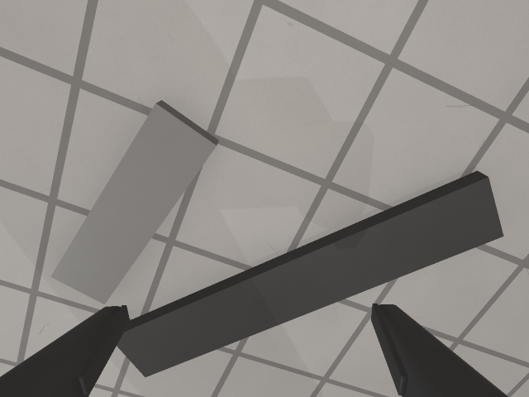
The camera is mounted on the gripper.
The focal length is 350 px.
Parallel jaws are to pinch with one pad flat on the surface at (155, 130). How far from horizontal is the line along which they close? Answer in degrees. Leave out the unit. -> 90
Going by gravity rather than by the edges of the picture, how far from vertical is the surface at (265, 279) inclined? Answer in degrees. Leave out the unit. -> 90
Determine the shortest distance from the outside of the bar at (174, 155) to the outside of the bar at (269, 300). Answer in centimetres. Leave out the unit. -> 1.6
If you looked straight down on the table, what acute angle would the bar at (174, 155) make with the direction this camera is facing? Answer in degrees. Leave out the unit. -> 38
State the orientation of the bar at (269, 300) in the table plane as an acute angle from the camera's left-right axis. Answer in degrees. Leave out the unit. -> 27
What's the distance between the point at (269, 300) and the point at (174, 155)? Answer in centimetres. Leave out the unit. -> 7.0
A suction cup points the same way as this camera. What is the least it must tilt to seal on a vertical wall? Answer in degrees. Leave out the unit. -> 66
